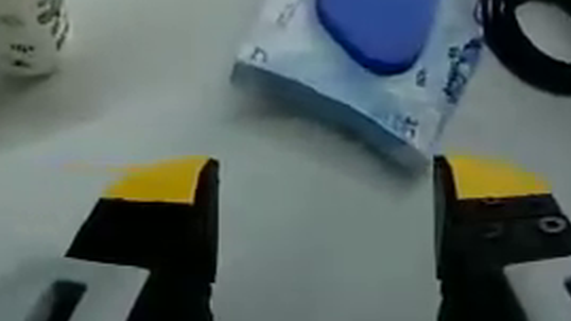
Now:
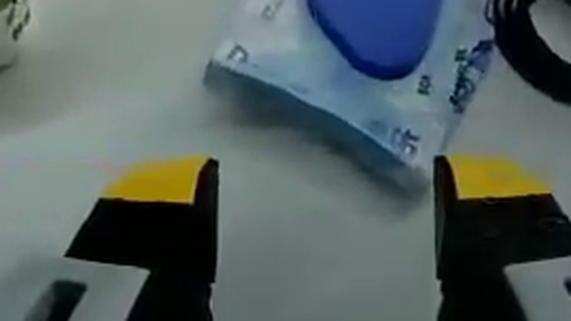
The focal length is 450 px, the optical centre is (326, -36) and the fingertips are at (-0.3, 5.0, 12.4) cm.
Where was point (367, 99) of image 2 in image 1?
[371, 91]
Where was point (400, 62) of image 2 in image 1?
[400, 59]
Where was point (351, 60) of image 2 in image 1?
[357, 58]
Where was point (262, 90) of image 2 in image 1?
[282, 84]
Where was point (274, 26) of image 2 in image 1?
[288, 31]
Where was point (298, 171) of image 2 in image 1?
[313, 155]
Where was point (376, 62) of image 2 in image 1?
[379, 59]
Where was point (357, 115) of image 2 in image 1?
[363, 104]
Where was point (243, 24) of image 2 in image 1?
[260, 30]
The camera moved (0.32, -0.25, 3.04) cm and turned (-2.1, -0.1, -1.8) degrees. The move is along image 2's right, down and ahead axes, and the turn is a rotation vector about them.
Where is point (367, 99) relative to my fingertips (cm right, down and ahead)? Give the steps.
Same point in image 1: (371, 91)
Lens distortion: small
With the camera's turn undone = (371, 91) rotated by (2.1, 0.1, 1.8) degrees = (368, 75)
Parallax in y = 75 − 99 = -24 px
Pixels from centre = 75 − (-36) = 111 px
Depth = (focal length × move down − pixels from centre × move ahead) / parallax = (450 × (-0.25) − 111 × 3.04) / (-24) = (-112.5 − 337.44) / (-24) = -449.94 / (-24) = 18.7 cm
Right of the camera ≈ 1.7 cm
Down from the camera ≈ 5.8 cm
From the fingertips = (right, down, depth) − fingertips = (1.7, 5.8, 18.7) − (-0.3, 5.0, 12.4) = (2.0, 0.8, 6.3) cm
Between the fingers? no
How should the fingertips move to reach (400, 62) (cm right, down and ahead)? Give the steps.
Same point in image 1: (400, 59)
Lens distortion: small
With the camera's turn undone = (400, 59) rotated by (2.1, 0.1, 1.8) degrees = (398, 44)
Parallax in y = 44 − 62 = -18 px
Pixels from centre = 44 − (-36) = 80 px
Depth = (focal length × move down − pixels from centre × move ahead) / parallax = (450 × (-0.25) − 80 × 3.04) / (-18) = (-112.5 − 243.2) / (-18) = -355.7 / (-18) = 19.8 cm
Right of the camera = (x − centre x) × depth / focal length = (400 − 326) × 19.8 / 450 = 3.3 cm
Down from the camera = (y − centre y) × depth / focal length = (62 − (-36)) × 19.8 / 450 = 4.3 cm
From the fingertips = (right, down, depth) − fingertips = (3.3, 4.3, 19.8) − (-0.3, 5.0, 12.4) = (3.6, -0.7, 7.4) cm
Between the fingers? no
